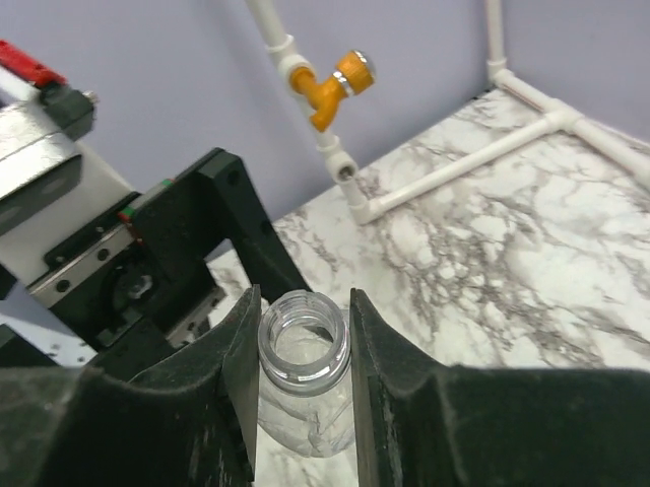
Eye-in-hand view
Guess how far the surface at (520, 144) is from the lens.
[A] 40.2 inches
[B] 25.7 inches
[B]
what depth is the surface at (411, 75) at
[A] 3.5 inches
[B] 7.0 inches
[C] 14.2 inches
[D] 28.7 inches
[D]
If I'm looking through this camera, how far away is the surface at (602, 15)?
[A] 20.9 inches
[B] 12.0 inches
[A]
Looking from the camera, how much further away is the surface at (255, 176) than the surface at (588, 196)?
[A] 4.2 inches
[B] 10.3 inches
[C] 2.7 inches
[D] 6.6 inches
[D]
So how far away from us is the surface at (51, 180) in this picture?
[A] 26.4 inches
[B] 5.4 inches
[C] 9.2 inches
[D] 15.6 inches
[B]
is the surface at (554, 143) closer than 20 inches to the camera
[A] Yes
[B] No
[B]
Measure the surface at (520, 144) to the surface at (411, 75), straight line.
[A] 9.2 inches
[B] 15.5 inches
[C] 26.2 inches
[A]
